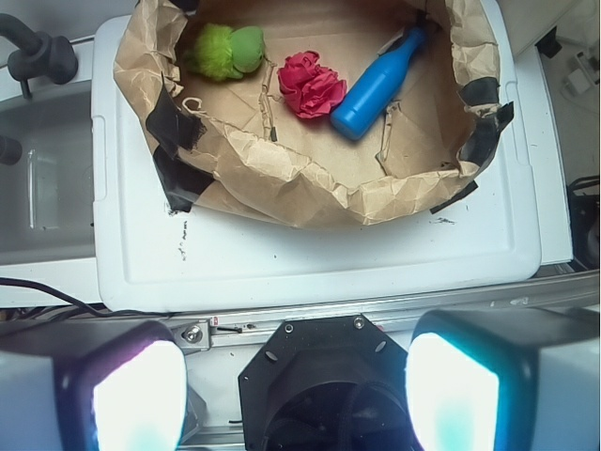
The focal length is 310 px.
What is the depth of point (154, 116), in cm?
18.8
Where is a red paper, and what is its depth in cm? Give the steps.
Location: (311, 84)
Opposite edges: (284, 62), (331, 109)
Size in pixels = sqrt((331 - 284)^2 + (109 - 62)^2) = 66 px
Actual size: about 5.4 cm
Distance from the camera = focal length * actual size / size in pixels = 310 * 5.4 / 66 = 25.4 cm
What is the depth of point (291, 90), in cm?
25.4
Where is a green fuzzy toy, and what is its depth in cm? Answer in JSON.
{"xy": [226, 50], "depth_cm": 25.9}
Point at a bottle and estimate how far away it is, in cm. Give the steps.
Location: (378, 85)
Opposite edges: (340, 132), (422, 31)
Size in pixels = sqrt((422 - 340)^2 + (132 - 31)^2) = 130 px
Actual size: about 11.7 cm
Distance from the camera = focal length * actual size / size in pixels = 310 * 11.7 / 130 = 27.9 cm
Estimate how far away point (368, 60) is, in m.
0.29
